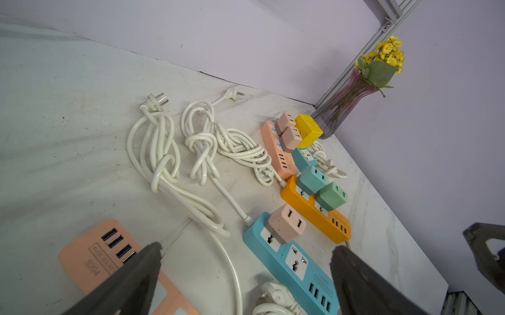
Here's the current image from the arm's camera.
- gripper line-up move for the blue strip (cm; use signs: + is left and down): -6, 16
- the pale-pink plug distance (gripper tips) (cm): 18
